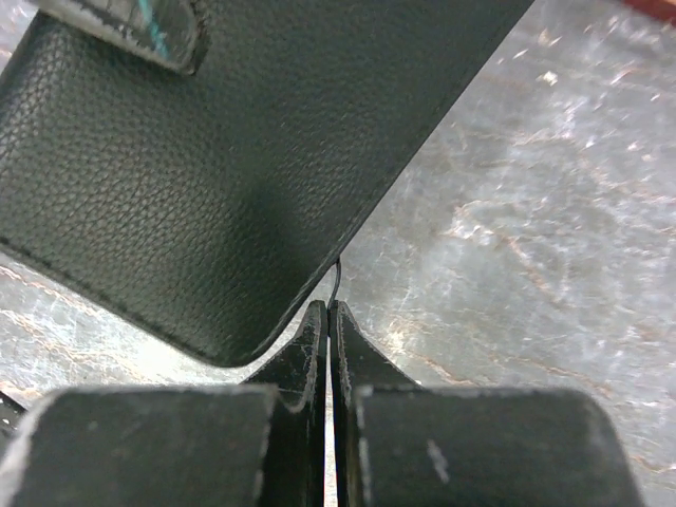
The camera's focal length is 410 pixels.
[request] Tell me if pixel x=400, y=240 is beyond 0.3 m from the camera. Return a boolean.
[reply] false
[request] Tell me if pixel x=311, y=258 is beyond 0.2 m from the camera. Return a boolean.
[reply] false
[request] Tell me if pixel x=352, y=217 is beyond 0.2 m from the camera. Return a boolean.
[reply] false
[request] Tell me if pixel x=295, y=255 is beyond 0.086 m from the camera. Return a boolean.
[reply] true
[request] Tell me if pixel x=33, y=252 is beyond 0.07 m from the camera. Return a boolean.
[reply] true
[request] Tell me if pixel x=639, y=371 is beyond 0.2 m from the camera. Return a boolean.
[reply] true
